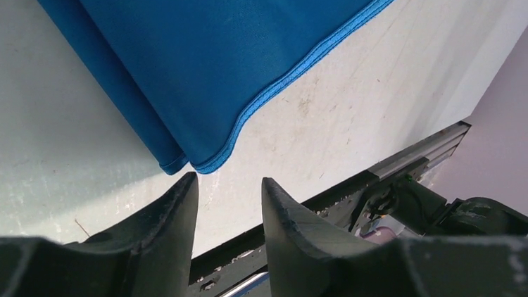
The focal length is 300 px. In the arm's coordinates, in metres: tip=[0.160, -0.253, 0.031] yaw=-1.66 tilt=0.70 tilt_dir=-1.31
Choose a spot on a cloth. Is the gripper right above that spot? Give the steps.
Cloth: at (193, 46)
Where the gripper would land: (210, 169)
Error right in the picture ≈ -0.001 m
Error up in the picture ≈ 0.063 m
Picture right, in the arm's axes = (cos(yaw), sin(yaw)) = (cos(-1.66), sin(-1.66)) = (-0.089, -0.996)
Picture up, in the arm's axes = (-sin(yaw), cos(yaw)) = (0.996, -0.089)
Move = error right * picture right + error up * picture up = -0.001 * (-0.089, -0.996) + 0.063 * (0.996, -0.089) = (0.063, -0.005) m
Target = tip + move = (0.160, -0.253) + (0.063, -0.005) = (0.223, -0.258) m
Distance to move = sqrt(0.063^2 + (-0.005)^2) = 0.063 m
Lined up (within 0.02 m)? 0.063 >= 0.02, so no
